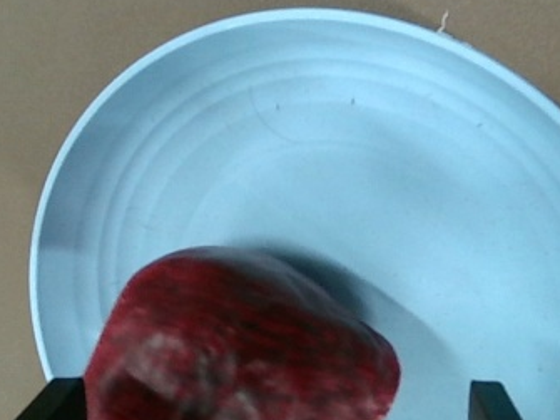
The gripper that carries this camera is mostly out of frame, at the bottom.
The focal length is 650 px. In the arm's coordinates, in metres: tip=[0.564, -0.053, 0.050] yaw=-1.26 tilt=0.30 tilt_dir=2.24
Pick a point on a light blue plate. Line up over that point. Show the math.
Light blue plate: pixel (512, 216)
Spot straight below the gripper: (277, 418)
Offset right in the image ≈ 0.056 m
Offset up in the image ≈ 0.044 m
Image right, in the arm's axes = (cos(yaw), sin(yaw)) = (cos(-1.26), sin(-1.26)) = (0.306, -0.952)
Image up, in the arm's axes = (-sin(yaw), cos(yaw)) = (0.952, 0.306)
Move = offset right × image right + offset up × image up = 0.056 × (0.306, -0.952) + 0.044 × (0.952, 0.306) = (0.059, -0.040) m
New position = tip + move = (0.564, -0.053) + (0.059, -0.040) = (0.623, -0.093) m
Distance to move = √(0.059² + (-0.040)²) = 0.071 m
Lined up to begin with (within 0.02 m)? 0.071 ≥ 0.02, so no
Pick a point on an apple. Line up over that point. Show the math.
Apple: pixel (243, 380)
Spot straight below the gripper: (277, 418)
Offset right in the image ≈ -0.001 m
Offset up in the image ≈ 0.019 m
Image right, in the arm's axes = (cos(yaw), sin(yaw)) = (cos(-1.26), sin(-1.26)) = (0.306, -0.952)
Image up, in the arm's axes = (-sin(yaw), cos(yaw)) = (0.952, 0.306)
Move = offset right × image right + offset up × image up = -0.001 × (0.306, -0.952) + 0.019 × (0.952, 0.306) = (0.018, 0.007) m
New position = tip + move = (0.564, -0.053) + (0.018, 0.007) = (0.582, -0.046) m
Distance to move = √(0.018² + 0.007²) = 0.019 m
Lined up to begin with (within 0.02 m)? 0.019 < 0.02, so yes
